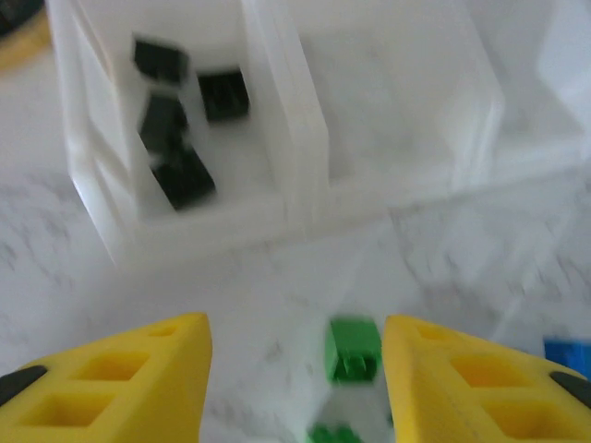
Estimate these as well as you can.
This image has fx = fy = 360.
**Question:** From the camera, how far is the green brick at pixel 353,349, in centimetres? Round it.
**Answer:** Looks like 22 centimetres.

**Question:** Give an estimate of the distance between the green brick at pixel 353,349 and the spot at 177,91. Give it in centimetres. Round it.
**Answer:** I get 22 centimetres.

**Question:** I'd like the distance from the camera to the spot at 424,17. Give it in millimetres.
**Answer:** Depth: 253 millimetres.

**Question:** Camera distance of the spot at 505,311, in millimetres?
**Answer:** 278 millimetres or so.

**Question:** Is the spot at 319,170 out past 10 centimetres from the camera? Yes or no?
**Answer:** Yes.

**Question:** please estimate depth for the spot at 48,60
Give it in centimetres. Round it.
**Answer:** About 27 centimetres.

